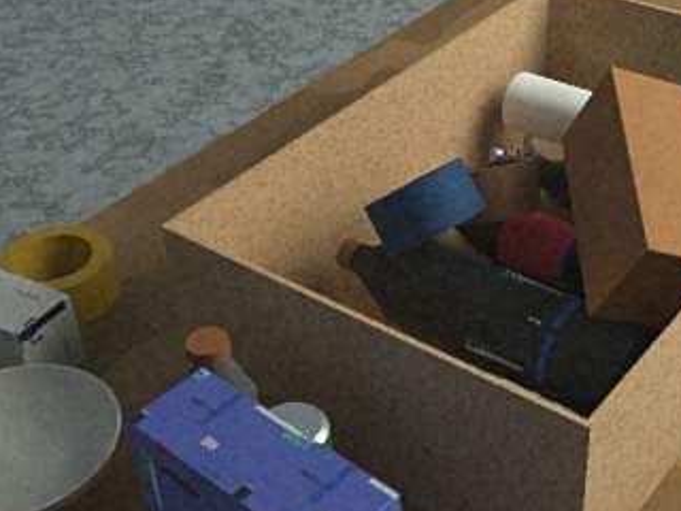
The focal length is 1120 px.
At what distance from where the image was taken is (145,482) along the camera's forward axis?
701 mm

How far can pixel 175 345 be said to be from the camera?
1.071 m

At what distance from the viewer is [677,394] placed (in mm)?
842

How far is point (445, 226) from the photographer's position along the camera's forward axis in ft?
3.062

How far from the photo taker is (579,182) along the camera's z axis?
3.217 ft

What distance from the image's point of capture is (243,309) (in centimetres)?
91.2

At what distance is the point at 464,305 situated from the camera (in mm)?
964

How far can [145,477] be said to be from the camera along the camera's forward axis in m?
0.698

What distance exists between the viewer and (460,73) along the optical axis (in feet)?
3.928
